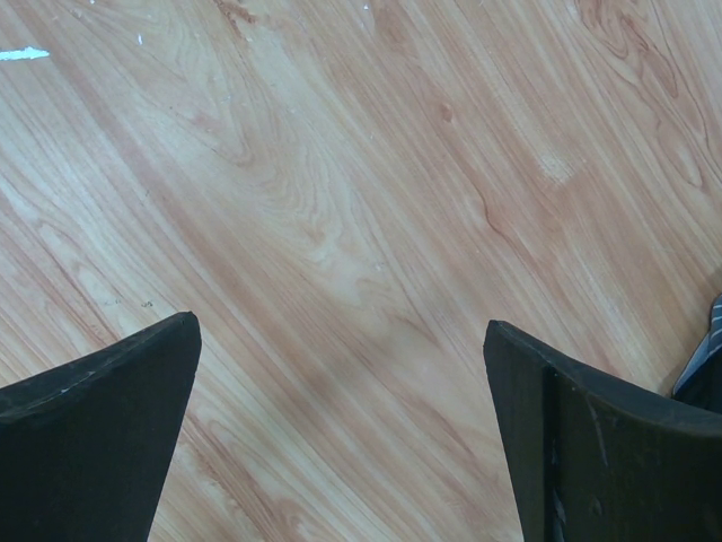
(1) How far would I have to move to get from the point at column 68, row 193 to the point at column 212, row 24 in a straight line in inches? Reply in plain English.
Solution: The actual distance between the point at column 68, row 193 and the point at column 212, row 24 is close to 4.0 in.
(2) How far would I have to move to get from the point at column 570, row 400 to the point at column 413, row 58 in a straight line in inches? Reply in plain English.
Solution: The actual distance between the point at column 570, row 400 and the point at column 413, row 58 is close to 7.8 in.
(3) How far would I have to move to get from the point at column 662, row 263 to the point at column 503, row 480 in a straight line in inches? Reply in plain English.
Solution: The actual distance between the point at column 662, row 263 and the point at column 503, row 480 is close to 5.9 in.
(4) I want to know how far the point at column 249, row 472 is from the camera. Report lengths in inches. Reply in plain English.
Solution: In camera coordinates, the point at column 249, row 472 has a depth of 9.5 in.
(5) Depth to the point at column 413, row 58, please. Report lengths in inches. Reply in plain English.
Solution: The image puts the point at column 413, row 58 at a depth of 9.4 in.
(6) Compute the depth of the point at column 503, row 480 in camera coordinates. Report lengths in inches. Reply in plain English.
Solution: From the viewpoint of this photo, the point at column 503, row 480 is 10.4 in away.
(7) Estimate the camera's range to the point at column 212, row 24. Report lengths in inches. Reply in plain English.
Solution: From the lens, the point at column 212, row 24 is about 8.8 in away.
